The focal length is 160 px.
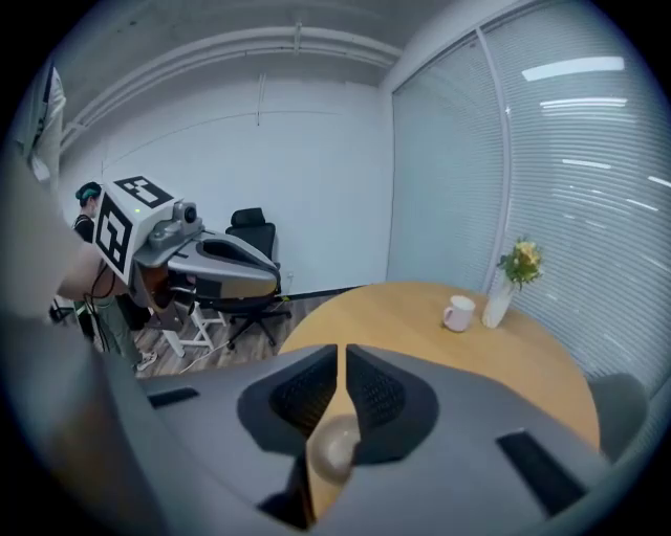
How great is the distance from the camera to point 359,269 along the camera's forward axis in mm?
1942

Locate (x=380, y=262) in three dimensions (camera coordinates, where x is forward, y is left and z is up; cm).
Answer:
(193.4, -48.2, 6.5)

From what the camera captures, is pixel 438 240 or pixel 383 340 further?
pixel 438 240

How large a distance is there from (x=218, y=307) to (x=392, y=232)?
177.5cm

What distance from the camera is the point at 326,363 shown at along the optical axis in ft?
0.29

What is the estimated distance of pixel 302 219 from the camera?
5.315ft

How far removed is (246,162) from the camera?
1300mm

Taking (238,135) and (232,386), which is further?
(238,135)

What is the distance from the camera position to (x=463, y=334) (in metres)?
0.43

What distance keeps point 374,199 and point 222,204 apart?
1643 mm

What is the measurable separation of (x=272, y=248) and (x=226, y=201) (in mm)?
715

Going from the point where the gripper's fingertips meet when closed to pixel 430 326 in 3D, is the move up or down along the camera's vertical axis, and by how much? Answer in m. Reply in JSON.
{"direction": "down", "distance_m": 0.149}

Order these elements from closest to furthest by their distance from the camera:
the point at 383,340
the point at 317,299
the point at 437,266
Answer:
the point at 383,340 < the point at 437,266 < the point at 317,299

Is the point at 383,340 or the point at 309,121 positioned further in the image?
the point at 309,121

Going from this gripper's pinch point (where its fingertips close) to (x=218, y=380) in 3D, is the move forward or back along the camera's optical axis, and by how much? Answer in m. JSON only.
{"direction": "back", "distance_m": 0.060}

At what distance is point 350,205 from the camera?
165.5cm

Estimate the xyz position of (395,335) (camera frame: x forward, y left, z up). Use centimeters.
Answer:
(45.8, -17.0, -21.2)

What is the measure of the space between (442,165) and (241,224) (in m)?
1.83

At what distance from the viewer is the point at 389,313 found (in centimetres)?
56.2

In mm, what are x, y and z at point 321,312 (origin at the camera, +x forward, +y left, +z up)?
(569, 73, -166)

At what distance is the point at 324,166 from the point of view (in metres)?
1.48

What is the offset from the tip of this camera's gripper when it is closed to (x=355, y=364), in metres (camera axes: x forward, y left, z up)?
(-0.012, -0.017, -0.011)

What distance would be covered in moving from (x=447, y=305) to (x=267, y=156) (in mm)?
1901

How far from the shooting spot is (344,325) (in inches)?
19.97

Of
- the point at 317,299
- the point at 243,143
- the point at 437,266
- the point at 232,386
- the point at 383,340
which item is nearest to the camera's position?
the point at 232,386

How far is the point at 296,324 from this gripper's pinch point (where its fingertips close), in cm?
162.7

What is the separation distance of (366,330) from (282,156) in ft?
5.67
